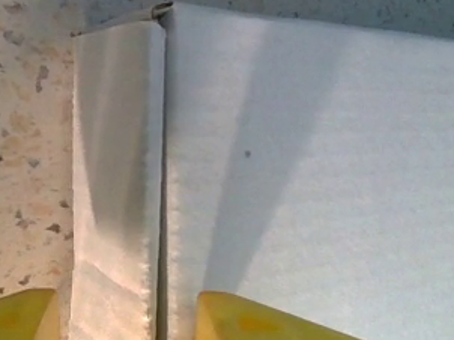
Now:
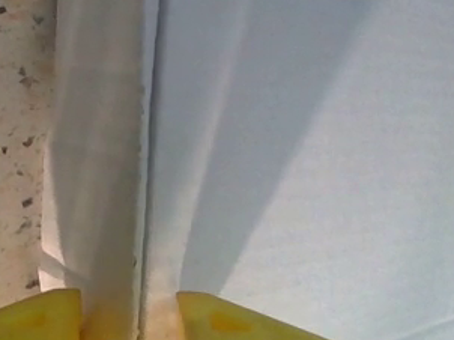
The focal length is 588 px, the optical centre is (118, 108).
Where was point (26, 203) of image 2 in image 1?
hidden
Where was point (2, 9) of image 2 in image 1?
out of view
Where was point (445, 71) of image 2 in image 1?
[447, 189]
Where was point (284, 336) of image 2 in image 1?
on the gripper
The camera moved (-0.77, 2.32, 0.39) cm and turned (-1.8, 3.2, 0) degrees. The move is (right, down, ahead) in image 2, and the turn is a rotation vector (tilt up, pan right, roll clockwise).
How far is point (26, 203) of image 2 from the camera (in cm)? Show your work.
In image 1: hidden, so can't triangulate
Depth by eye ≈ 10.8 cm
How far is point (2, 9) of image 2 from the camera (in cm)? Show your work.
In image 1: out of view, so can't triangulate
Depth by eye ≈ 10.3 cm
